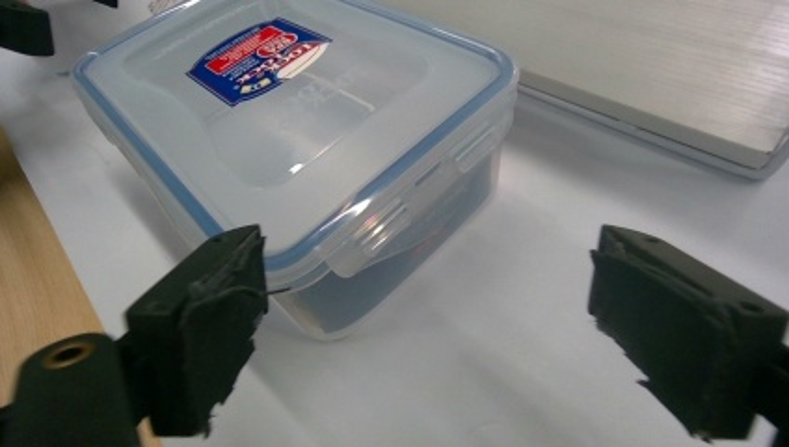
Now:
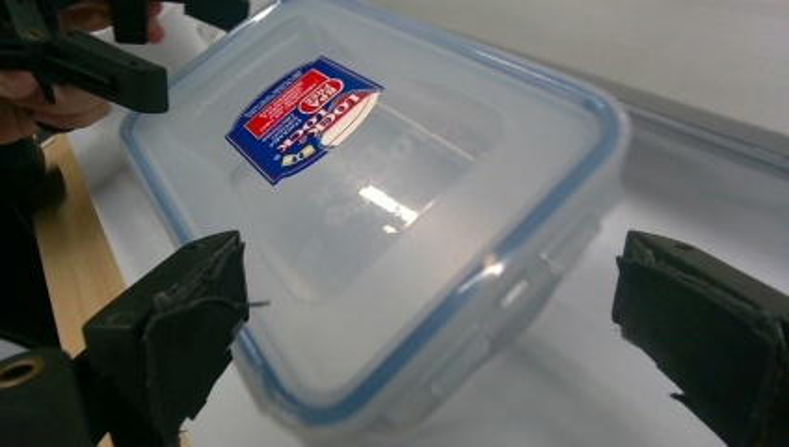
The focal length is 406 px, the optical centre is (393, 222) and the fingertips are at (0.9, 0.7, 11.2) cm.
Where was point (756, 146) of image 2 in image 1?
[619, 119]
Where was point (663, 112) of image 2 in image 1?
[554, 94]
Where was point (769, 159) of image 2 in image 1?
[627, 130]
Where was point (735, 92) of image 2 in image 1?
[605, 80]
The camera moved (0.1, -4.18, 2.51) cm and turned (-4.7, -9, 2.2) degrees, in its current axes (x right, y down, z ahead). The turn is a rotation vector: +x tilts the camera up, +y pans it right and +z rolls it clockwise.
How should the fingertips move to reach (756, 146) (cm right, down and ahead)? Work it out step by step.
In image 1: (619, 119)
Lens distortion: small
Corrected for the turn = (619, 119) rotated by (4.7, 9, -2.2) degrees = (714, 58)
Shift in y = 58 − 146 = -88 px
Pixels from centre = 58 − 222 = -164 px
Depth = (focal length × move down − pixels from centre × move ahead) ÷ shift = (406 × (-4.18) − (-164) × 2.51) ÷ (-88) = (-1697.08 − (-411.64)) ÷ (-88) = -1285.44 ÷ (-88) = 14.6 cm
Right of the camera ≈ 13.2 cm
Down from the camera ≈ -2.8 cm
From the fingertips = (right, down, depth) − fingertips = (13.2, -2.8, 14.6) − (0.9, 0.7, 11.2) = (12.3, -3.5, 3.4) cm
Between the fingers? no
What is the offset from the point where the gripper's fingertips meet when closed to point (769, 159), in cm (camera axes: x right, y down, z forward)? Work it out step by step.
In image 1: (627, 130)
Lens distortion: small
Corrected for the turn = (627, 130) rotated by (4.7, 9, -2.2) degrees = (724, 70)
Shift in y = 70 − 159 = -89 px
Pixels from centre = 70 − 222 = -152 px
Depth = (focal length × move down − pixels from centre × move ahead) ÷ shift = (406 × (-4.18) − (-152) × 2.51) ÷ (-89) = (-1697.08 − (-381.52)) ÷ (-89) = -1315.56 ÷ (-89) = 14.8 cm
Right of the camera = (x − centre x) × depth ÷ focal length = (769 − 393) × 14.8 ÷ 406 = 13.7 cm
Down from the camera = (y − centre y) × depth ÷ focal length = (159 − 222) × 14.8 ÷ 406 = -2.3 cm
From the fingertips = (right, down, depth) − fingertips = (13.7, -2.3, 14.8) − (0.9, 0.7, 11.2) = (12.8, -3.0, 3.6) cm
Between the fingers? no
